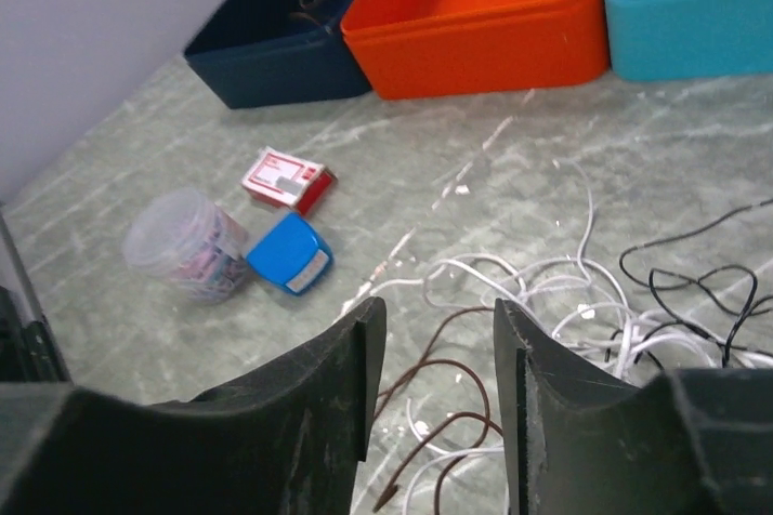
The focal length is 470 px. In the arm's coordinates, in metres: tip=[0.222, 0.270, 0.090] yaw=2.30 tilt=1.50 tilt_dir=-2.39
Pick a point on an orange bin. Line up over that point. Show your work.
Orange bin: at (436, 44)
Spot straight below the gripper: (506, 395)
Offset right in the image ~ -0.019 m
Offset up in the image ~ 0.220 m
Image right, in the arm's axes = (cos(yaw), sin(yaw)) = (cos(2.30), sin(2.30)) = (-0.666, 0.746)
Image up, in the arm's axes = (-sin(yaw), cos(yaw)) = (-0.746, -0.666)
Move = offset right * image right + offset up * image up = -0.019 * (-0.666, 0.746) + 0.220 * (-0.746, -0.666) = (-0.151, -0.161) m
Target = tip + move = (0.222, 0.270) + (-0.151, -0.161) = (0.071, 0.109) m
Distance to move = sqrt((-0.151)**2 + (-0.161)**2) = 0.221 m
Lined up already (within 0.02 m)? 0.221 >= 0.02, so no
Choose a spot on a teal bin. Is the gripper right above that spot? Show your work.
Teal bin: at (679, 36)
Spot straight below the gripper: (506, 395)
Offset right in the image ~ 0.118 m
Offset up in the image ~ 0.173 m
Image right, in the arm's axes = (cos(yaw), sin(yaw)) = (cos(2.30), sin(2.30)) = (-0.666, 0.746)
Image up, in the arm's axes = (-sin(yaw), cos(yaw)) = (-0.746, -0.666)
Move = offset right * image right + offset up * image up = 0.118 * (-0.666, 0.746) + 0.173 * (-0.746, -0.666) = (-0.208, -0.027) m
Target = tip + move = (0.222, 0.270) + (-0.208, -0.027) = (0.014, 0.243) m
Distance to move = sqrt((-0.208)**2 + (-0.027)**2) = 0.210 m
Lined up (within 0.02 m)? 0.210 >= 0.02, so no
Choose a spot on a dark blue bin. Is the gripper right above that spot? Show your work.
Dark blue bin: at (267, 55)
Spot straight below the gripper: (506, 395)
Offset right in the image ~ -0.163 m
Offset up in the image ~ 0.275 m
Image right, in the arm's axes = (cos(yaw), sin(yaw)) = (cos(2.30), sin(2.30)) = (-0.666, 0.746)
Image up, in the arm's axes = (-sin(yaw), cos(yaw)) = (-0.746, -0.666)
Move = offset right * image right + offset up * image up = -0.163 * (-0.666, 0.746) + 0.275 * (-0.746, -0.666) = (-0.097, -0.305) m
Target = tip + move = (0.222, 0.270) + (-0.097, -0.305) = (0.125, -0.035) m
Distance to move = sqrt((-0.097)**2 + (-0.305)**2) = 0.320 m
Lined up (within 0.02 m)? 0.320 >= 0.02, so no
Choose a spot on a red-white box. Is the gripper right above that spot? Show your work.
Red-white box: at (287, 182)
Spot straight below the gripper: (506, 395)
Offset right in the image ~ -0.144 m
Offset up in the image ~ 0.162 m
Image right, in the arm's axes = (cos(yaw), sin(yaw)) = (cos(2.30), sin(2.30)) = (-0.666, 0.746)
Image up, in the arm's axes = (-sin(yaw), cos(yaw)) = (-0.746, -0.666)
Move = offset right * image right + offset up * image up = -0.144 * (-0.666, 0.746) + 0.162 * (-0.746, -0.666) = (-0.025, -0.215) m
Target = tip + move = (0.222, 0.270) + (-0.025, -0.215) = (0.197, 0.055) m
Distance to move = sqrt((-0.025)**2 + (-0.215)**2) = 0.216 m
Lined up (within 0.02 m)? 0.216 >= 0.02, so no
